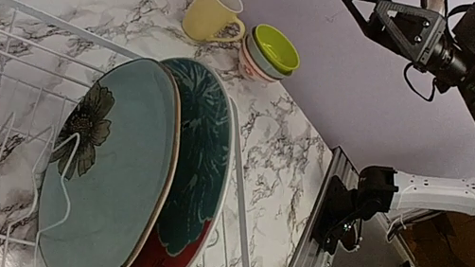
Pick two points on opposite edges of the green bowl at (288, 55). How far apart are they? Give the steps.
Physical span ≈ 11.5 cm
Edges: (255, 27), (296, 68)
Apparent span = √((296 − 255)² + (68 − 27)²) = 58 px
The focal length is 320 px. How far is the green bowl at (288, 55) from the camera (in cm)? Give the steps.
Distance from the camera = focal length × physical span ÷ apparent span = 320 × 11.5 ÷ 58 = 63.4 cm
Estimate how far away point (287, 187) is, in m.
0.574
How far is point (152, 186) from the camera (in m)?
0.185
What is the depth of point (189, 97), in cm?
23.0
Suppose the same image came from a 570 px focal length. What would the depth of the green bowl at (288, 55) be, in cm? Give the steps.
Distance from the camera = focal length × physical span ÷ apparent span = 570 × 11.5 ÷ 58 = 113.0 cm
